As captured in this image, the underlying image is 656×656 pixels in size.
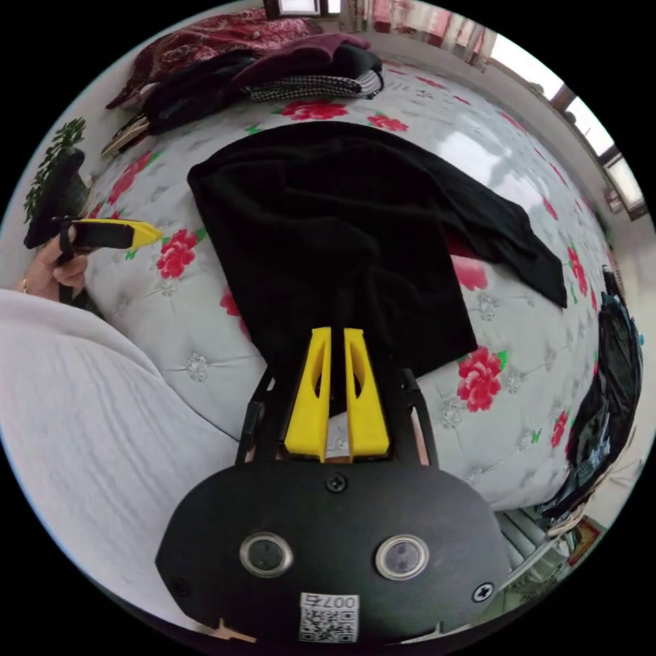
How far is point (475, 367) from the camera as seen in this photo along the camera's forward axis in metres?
0.162

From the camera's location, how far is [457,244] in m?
0.176

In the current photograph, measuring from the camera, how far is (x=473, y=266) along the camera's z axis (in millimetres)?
173
